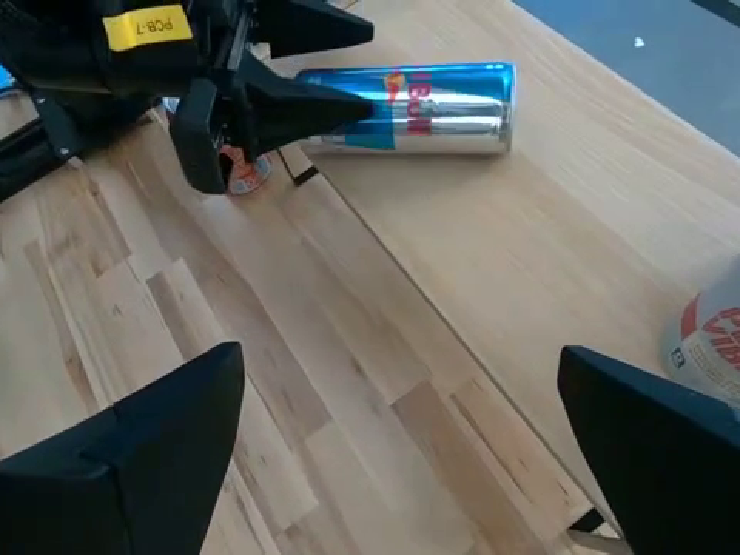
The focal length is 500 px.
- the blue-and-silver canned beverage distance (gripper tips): 21 cm
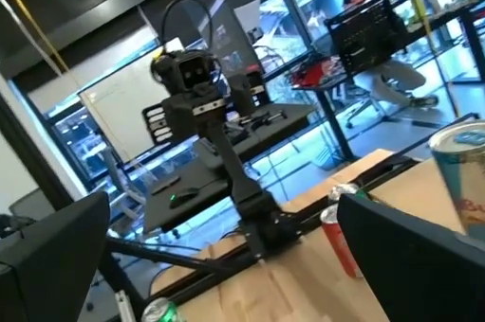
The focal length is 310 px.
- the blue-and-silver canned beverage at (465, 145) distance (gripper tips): 25 cm
